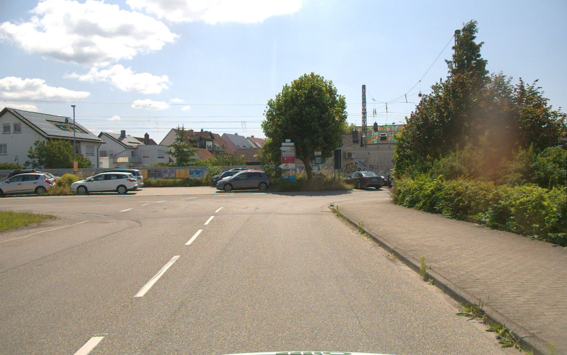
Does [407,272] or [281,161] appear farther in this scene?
[281,161]

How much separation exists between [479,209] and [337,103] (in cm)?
2771

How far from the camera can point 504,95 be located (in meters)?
18.6

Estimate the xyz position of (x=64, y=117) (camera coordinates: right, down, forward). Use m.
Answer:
(-35.76, -8.60, 76.13)

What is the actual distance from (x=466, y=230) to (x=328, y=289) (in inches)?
232

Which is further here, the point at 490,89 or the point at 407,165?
the point at 407,165

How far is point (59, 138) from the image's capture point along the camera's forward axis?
6615 centimetres

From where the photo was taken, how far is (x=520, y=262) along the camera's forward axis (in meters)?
7.19

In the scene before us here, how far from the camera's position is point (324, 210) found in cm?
2000

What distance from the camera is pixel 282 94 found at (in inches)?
1508

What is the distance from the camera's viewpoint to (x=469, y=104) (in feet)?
64.3

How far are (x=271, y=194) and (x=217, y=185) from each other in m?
5.04

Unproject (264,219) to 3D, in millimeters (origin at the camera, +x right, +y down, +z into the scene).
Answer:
(-777, 1416, 15708)

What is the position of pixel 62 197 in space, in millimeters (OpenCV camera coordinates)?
(-15267, 1457, 32314)

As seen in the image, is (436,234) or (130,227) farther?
(130,227)

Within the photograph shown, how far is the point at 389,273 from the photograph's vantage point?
731cm

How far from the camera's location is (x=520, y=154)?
52.7ft

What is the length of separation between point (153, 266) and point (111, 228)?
26.4 ft

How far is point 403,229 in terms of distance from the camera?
1173 cm

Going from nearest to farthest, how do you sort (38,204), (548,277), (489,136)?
(548,277) < (489,136) < (38,204)

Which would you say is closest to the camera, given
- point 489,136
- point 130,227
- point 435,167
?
point 130,227

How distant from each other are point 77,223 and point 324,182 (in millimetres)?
23342

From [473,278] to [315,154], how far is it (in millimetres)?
31685
